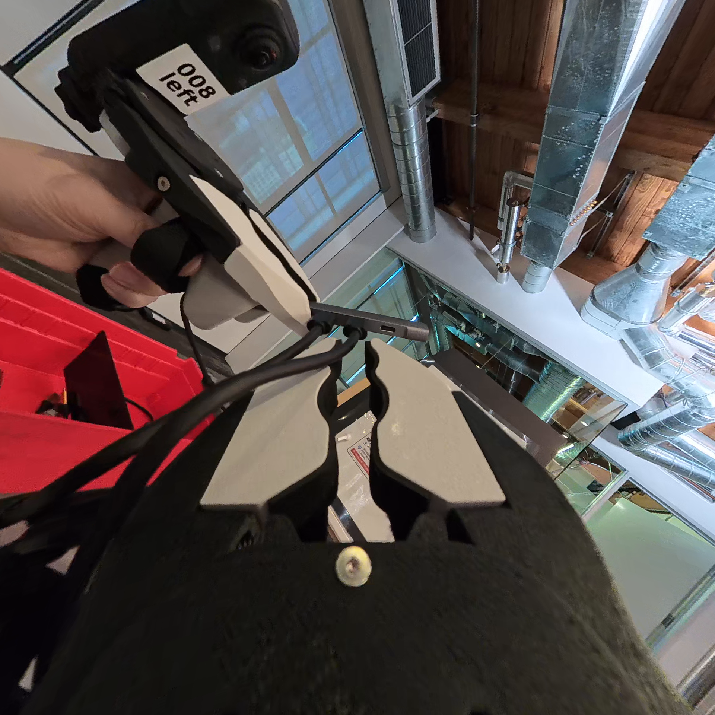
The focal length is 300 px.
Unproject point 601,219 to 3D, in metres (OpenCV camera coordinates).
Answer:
(2.033, -1.154, 2.503)

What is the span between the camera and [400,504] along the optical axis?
0.232 ft

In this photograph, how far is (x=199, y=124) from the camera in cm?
227.2

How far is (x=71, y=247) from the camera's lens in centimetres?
16.8

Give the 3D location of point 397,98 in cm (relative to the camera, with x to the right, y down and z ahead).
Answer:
(29.5, -192.9, 223.0)

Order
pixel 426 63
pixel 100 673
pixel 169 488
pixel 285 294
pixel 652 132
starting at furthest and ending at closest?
pixel 426 63, pixel 652 132, pixel 285 294, pixel 169 488, pixel 100 673

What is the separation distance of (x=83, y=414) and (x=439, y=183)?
4113mm

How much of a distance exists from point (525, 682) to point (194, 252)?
176mm

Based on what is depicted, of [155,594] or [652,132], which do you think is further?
[652,132]

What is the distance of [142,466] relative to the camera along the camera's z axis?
72 millimetres

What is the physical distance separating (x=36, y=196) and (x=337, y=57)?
11.302 ft

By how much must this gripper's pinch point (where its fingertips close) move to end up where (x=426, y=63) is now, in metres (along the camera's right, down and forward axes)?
(0.477, -2.017, 1.920)

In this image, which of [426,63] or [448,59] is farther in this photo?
[448,59]

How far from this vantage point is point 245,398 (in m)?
0.099

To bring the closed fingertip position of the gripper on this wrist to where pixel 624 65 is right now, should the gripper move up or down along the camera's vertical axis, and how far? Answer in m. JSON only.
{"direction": "up", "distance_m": 1.228}

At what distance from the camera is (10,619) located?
0.105 meters

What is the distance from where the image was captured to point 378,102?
2.904m

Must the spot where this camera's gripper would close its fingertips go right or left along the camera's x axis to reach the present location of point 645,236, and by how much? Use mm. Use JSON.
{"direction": "right", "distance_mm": 1705}

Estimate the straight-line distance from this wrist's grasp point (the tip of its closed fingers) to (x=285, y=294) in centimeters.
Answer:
4.4

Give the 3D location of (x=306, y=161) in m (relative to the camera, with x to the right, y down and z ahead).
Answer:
(-0.500, -1.913, 2.927)

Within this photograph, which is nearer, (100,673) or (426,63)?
(100,673)

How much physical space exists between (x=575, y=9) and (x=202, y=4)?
1.971 m

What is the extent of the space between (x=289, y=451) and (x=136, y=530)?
3.3cm

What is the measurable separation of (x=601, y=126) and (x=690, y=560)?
392.5 centimetres

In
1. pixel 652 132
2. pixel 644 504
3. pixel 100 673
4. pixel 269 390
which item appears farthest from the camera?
pixel 644 504

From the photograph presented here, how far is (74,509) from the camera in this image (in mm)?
96

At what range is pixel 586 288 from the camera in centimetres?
274.4
